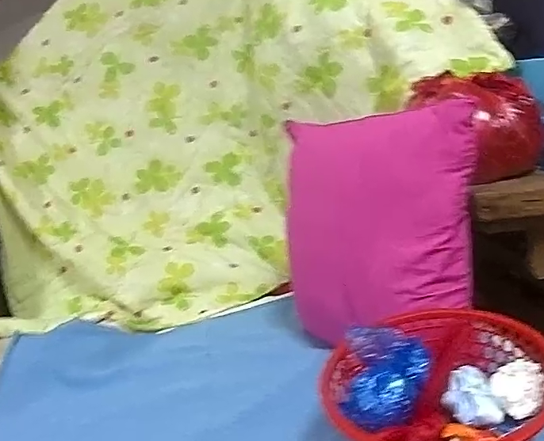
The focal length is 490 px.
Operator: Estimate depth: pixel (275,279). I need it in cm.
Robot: 122.5 cm, roughly.
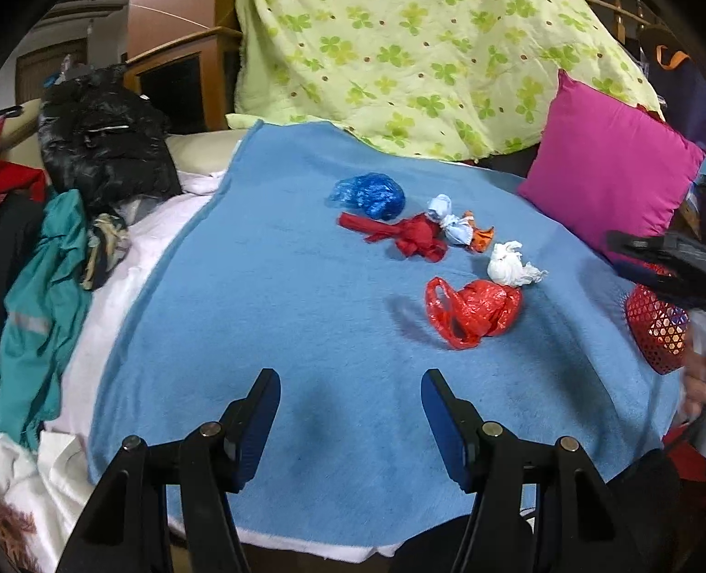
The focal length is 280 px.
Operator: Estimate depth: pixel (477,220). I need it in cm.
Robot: 45.1 cm, roughly.
